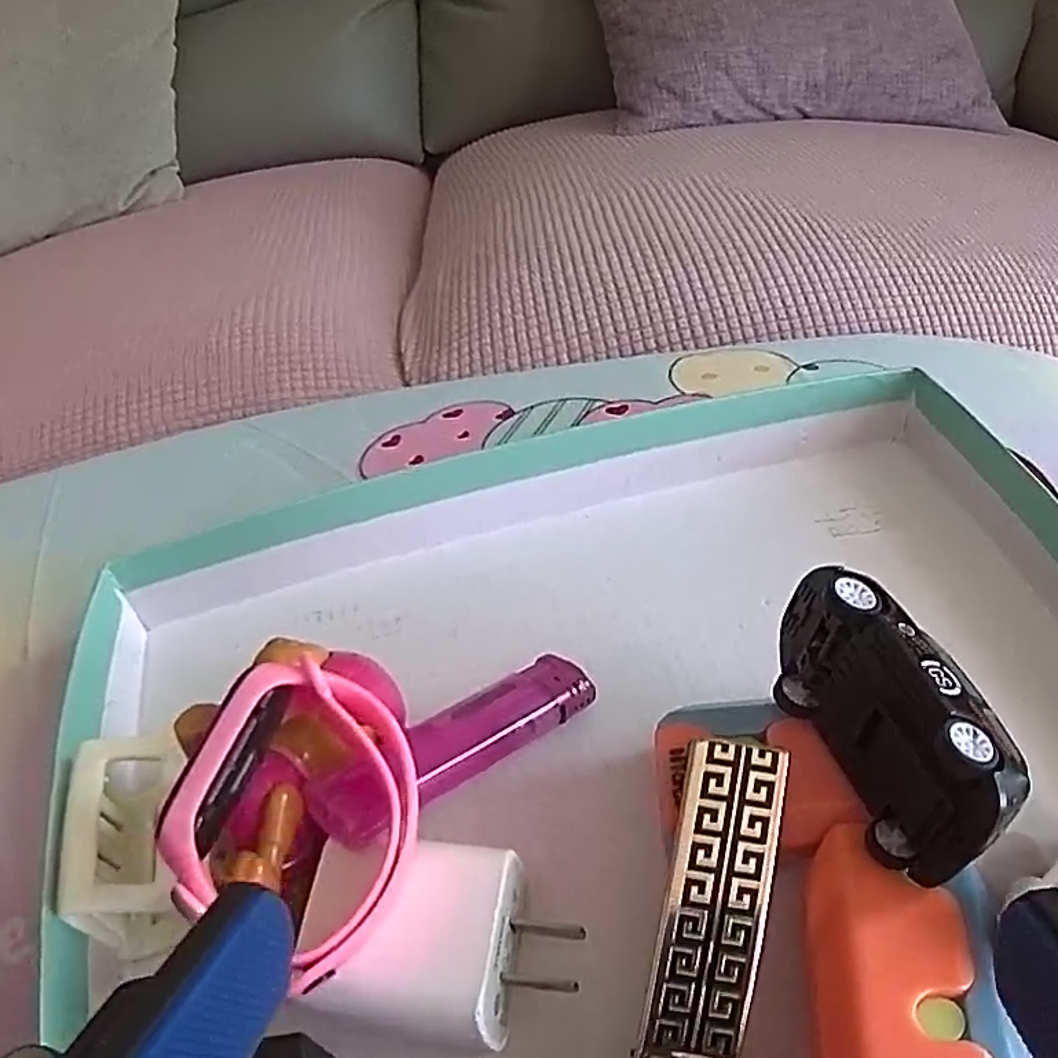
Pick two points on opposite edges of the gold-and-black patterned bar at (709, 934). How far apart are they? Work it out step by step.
Actual span: about 2.0 cm
Edge pixels: (660, 927), (764, 942)
Span in the image = sqrt((764 - 660)^2 + (942 - 927)^2) = 105 px
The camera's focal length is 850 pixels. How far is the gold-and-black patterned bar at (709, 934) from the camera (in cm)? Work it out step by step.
Depth = focal length * actual span / span in the image = 850 * 2.0 / 105 = 16.2 cm
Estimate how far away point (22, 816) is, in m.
0.208
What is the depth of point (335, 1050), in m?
0.166
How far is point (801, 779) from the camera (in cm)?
18.6
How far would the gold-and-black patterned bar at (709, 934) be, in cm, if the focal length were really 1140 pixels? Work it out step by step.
Depth = focal length * actual span / span in the image = 1140 * 2.0 / 105 = 21.7 cm
